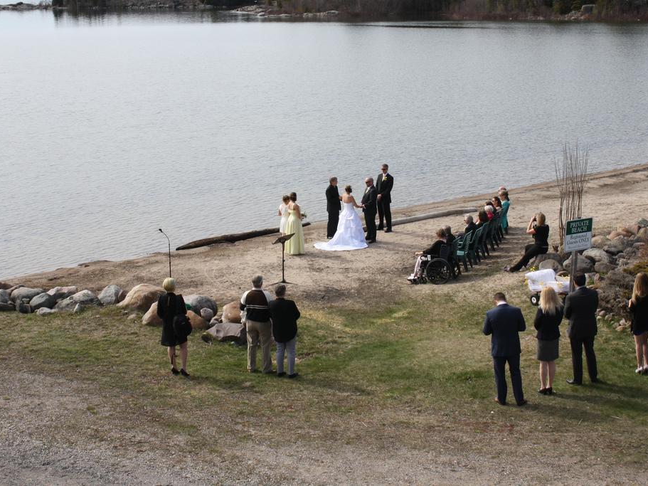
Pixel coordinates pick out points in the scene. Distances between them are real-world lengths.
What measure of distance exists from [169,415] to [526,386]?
15.0ft

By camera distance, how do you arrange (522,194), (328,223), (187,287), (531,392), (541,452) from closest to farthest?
1. (541,452)
2. (531,392)
3. (187,287)
4. (328,223)
5. (522,194)

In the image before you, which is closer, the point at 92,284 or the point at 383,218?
the point at 92,284

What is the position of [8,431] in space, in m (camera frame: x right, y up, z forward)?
(-3.61, -2.16, 10.03)

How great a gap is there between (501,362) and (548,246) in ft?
23.6

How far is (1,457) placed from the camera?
936cm

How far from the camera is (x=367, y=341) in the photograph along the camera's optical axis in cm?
1367

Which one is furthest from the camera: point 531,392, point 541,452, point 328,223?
point 328,223

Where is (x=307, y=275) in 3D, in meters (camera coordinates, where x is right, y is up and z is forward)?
(-0.34, -0.66, 17.99)

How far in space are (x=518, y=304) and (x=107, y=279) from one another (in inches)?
353

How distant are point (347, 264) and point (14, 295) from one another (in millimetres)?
6779

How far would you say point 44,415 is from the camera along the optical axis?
10526 millimetres

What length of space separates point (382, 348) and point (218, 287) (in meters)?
5.17

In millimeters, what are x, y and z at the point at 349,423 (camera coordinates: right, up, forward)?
(303, -2139, 10317)

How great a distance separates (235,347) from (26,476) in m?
4.92

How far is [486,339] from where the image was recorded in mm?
13413

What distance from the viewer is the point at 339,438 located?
987cm

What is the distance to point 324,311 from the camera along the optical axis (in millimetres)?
15479

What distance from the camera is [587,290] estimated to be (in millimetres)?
11202

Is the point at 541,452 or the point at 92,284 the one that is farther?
the point at 92,284

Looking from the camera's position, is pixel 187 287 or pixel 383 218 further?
pixel 383 218

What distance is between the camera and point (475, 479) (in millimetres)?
8695

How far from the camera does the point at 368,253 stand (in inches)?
776
